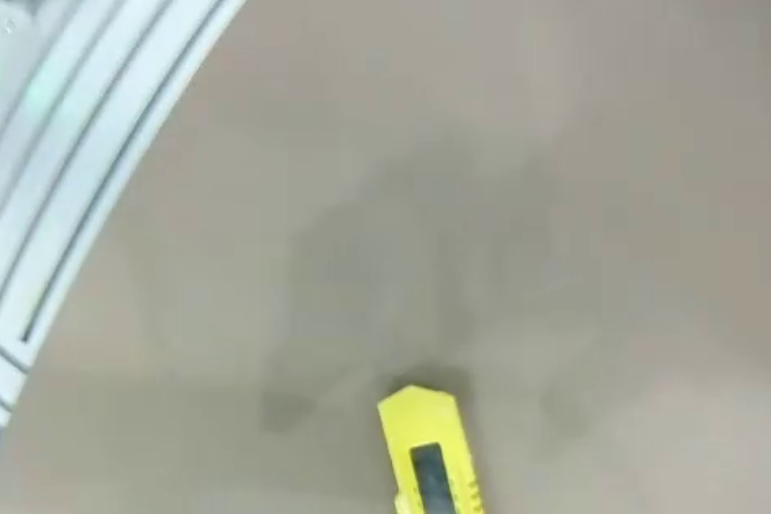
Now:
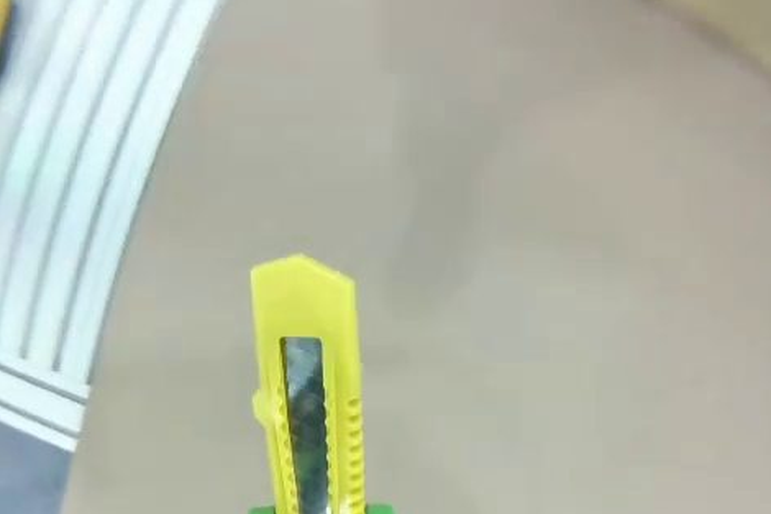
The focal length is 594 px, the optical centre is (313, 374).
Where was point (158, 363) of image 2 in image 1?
[118, 367]
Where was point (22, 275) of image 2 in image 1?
[11, 218]
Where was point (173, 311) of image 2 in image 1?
[154, 297]
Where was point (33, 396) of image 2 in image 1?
out of view
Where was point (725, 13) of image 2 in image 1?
out of view
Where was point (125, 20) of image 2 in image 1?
out of view
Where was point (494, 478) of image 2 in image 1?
out of view
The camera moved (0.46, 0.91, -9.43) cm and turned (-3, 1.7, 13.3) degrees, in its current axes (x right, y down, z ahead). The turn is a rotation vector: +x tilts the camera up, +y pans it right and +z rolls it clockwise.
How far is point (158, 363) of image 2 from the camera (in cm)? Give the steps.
In image 1: (118, 367)
Lens distortion: small
Corrected for the turn = (118, 367) rotated by (3, -1.7, -13.3) degrees = (98, 384)
Parallax in x = 98 − 158 = -60 px
Pixels from centre = 98 − 313 = -215 px
Depth = (focal length × move right − pixels from centre × move ahead) / parallax = (594 × 0.46 − (-215) × (-9.43)) / (-60) = (273.24 − 2027.45) / (-60) = -1754.21 / (-60) = 29.2 cm
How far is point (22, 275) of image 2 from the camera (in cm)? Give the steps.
In image 1: (11, 218)
Lens distortion: too large to triangulate
Depth by eye ≈ 41.7 cm
